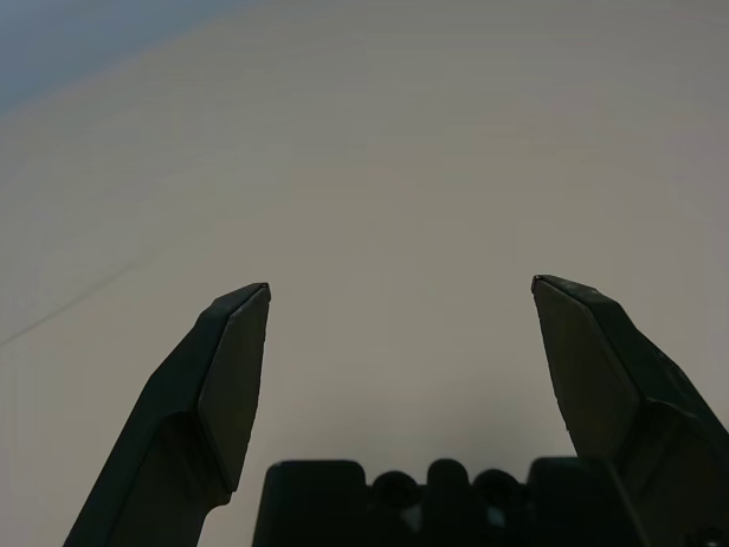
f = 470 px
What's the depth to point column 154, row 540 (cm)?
7.1 cm, roughly.

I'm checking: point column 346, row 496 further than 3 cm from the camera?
yes

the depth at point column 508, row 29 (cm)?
Approximately 53.6 cm.

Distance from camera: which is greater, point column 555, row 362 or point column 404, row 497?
Point column 555, row 362 is the farther one.

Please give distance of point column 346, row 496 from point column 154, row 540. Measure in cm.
Around 3.4 cm, point to point.

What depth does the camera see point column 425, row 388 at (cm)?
About 24.6 cm from the camera.

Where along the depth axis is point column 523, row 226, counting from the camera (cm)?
Around 31.6 cm.

